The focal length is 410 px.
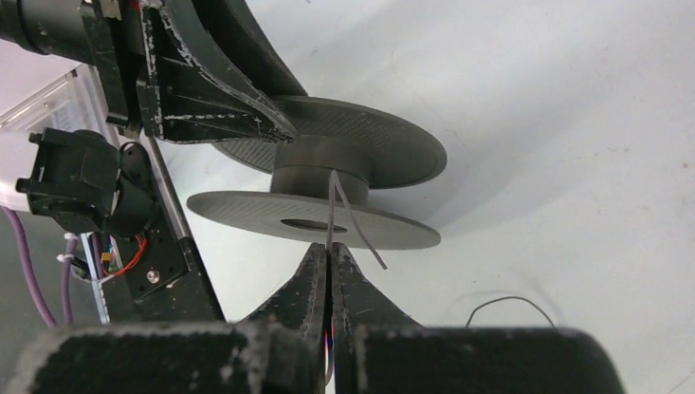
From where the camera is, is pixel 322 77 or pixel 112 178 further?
pixel 322 77

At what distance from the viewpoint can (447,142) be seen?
0.442 m

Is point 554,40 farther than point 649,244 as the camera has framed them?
Yes

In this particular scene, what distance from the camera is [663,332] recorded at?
13.34 inches

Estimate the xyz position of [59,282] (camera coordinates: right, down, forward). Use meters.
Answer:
(-0.358, 0.106, 0.487)

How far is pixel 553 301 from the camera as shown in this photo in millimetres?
364

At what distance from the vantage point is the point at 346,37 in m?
0.526

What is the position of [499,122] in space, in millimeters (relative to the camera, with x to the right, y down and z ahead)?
(160, -78, 438)

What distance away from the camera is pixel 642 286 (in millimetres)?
354

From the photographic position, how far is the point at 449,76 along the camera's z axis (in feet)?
1.546

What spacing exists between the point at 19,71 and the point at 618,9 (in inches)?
31.42

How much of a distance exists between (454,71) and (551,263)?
9.21 inches

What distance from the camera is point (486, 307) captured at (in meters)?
0.374

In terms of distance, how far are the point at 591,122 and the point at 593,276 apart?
15.6 centimetres

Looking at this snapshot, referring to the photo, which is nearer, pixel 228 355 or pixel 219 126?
pixel 228 355

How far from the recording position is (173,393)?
30 millimetres

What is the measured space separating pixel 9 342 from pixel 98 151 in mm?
288
